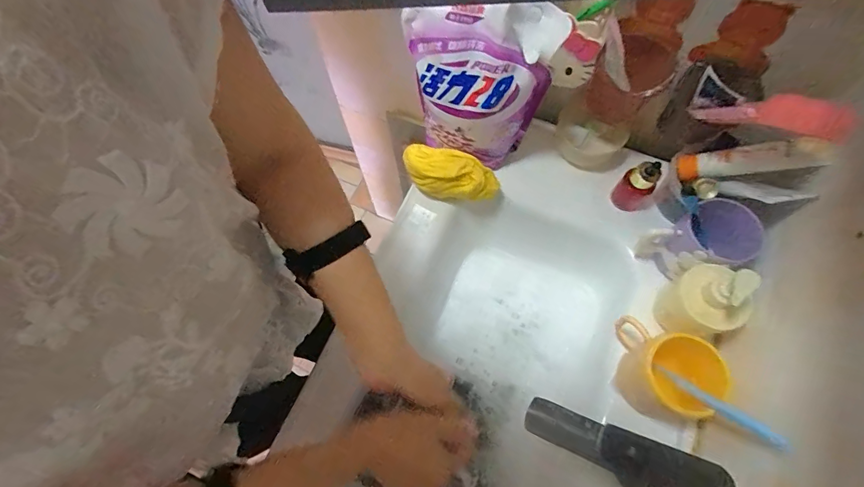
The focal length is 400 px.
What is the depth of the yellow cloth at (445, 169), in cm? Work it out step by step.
Edges: (405, 168), (500, 184)
Actual size ≈ 14.7 cm
Size in pixels = √((500 - 405)² + (184 - 168)²) = 96 px
Depth = focal length · actual size / size in pixels = 400 · 14.7 / 96 = 61.2 cm
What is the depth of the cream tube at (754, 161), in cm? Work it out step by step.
Edges: (672, 166), (835, 149)
Actual size ≈ 21.2 cm
Size in pixels = √((835 - 672)² + (166 - 149)²) = 164 px
Depth = focal length · actual size / size in pixels = 400 · 21.2 / 164 = 51.7 cm
